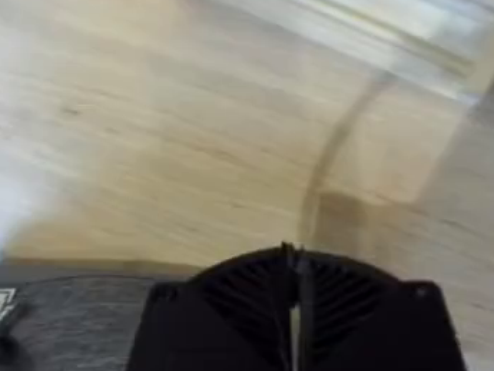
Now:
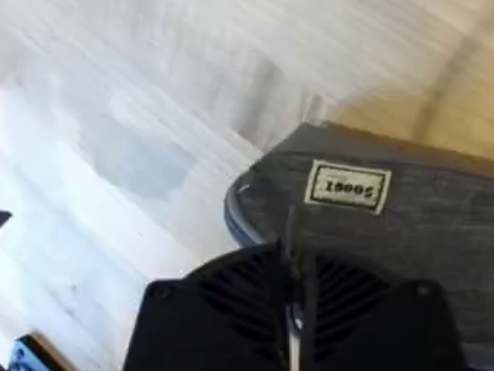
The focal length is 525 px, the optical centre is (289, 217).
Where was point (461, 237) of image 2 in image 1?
[44, 311]
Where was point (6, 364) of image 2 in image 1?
out of view
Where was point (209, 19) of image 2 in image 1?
out of view
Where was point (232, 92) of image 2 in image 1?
out of view
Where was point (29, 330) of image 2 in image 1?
out of view
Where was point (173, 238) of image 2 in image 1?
out of view
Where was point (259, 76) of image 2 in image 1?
out of view
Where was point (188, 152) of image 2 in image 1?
out of view
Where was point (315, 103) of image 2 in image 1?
out of view
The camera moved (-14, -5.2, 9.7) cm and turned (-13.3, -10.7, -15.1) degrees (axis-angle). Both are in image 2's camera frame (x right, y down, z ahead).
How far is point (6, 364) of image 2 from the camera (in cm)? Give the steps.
Match in image 1: out of view, so can't triangulate
Depth by eye ≈ 51.0 cm
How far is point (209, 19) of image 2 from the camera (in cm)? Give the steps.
Match in image 1: out of view, so can't triangulate
Depth by eye ≈ 29.3 cm
